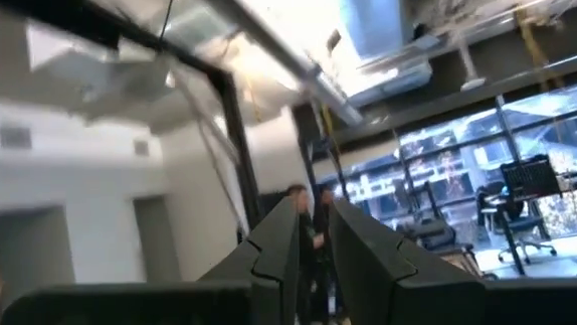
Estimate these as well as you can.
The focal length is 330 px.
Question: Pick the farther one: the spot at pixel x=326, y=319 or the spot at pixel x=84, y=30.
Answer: Between the spot at pixel x=326, y=319 and the spot at pixel x=84, y=30, the more distant from the lens is the spot at pixel x=326, y=319.

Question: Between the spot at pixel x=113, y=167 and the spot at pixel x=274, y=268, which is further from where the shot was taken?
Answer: Ranking the spot at pixel x=274, y=268 and the spot at pixel x=113, y=167 by depth, the farther comes out as the spot at pixel x=113, y=167.

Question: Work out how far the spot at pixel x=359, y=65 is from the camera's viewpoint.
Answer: In camera coordinates, the spot at pixel x=359, y=65 has a depth of 3.76 metres.

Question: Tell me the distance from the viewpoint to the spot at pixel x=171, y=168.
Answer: The spot at pixel x=171, y=168 appears at a camera distance of 4.58 metres.

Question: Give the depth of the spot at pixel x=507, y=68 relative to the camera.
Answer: The spot at pixel x=507, y=68 appears at a camera distance of 4.33 metres.

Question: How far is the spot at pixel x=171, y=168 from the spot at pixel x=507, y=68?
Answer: From the spot at pixel x=171, y=168 to the spot at pixel x=507, y=68 it is 4.80 metres.

